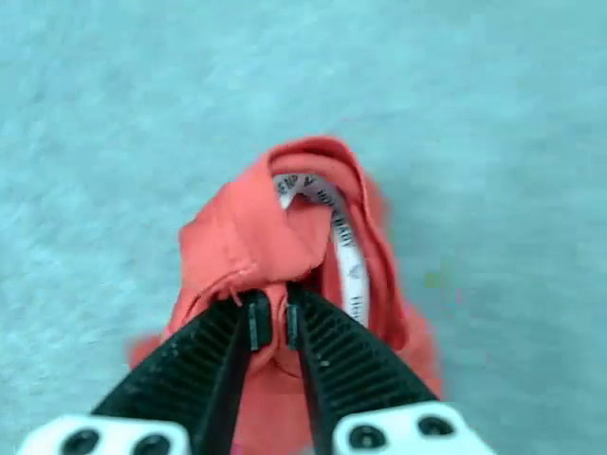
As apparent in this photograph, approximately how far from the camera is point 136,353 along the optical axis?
0.797 ft

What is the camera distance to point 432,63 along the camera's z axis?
0.846 ft

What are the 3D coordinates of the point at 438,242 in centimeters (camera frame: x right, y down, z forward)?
(8.4, 1.1, 24.6)

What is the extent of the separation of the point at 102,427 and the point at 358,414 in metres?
0.04

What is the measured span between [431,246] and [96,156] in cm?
20.1

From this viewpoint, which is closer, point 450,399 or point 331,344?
point 331,344

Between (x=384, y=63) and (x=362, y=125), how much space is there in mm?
41

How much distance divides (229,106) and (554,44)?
0.19 meters

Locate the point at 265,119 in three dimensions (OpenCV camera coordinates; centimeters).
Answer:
(-1.6, -6.1, 25.8)

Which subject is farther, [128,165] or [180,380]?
[128,165]

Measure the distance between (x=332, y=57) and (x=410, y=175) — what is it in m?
0.09

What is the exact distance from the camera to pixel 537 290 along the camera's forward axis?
0.779ft

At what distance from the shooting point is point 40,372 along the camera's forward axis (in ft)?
0.80

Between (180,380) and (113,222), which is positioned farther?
(113,222)

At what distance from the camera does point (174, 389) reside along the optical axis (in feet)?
0.28

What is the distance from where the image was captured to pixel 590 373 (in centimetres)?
23.4

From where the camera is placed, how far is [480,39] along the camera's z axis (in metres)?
0.25

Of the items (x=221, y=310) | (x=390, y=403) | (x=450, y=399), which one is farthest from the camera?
(x=450, y=399)

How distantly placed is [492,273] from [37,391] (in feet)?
0.86

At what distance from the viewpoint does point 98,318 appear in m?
0.25

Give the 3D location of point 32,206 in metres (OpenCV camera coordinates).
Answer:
(-0.150, -0.009, 0.252)

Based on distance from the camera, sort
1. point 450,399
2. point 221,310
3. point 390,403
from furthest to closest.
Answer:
point 450,399, point 221,310, point 390,403

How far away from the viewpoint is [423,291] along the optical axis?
241 mm
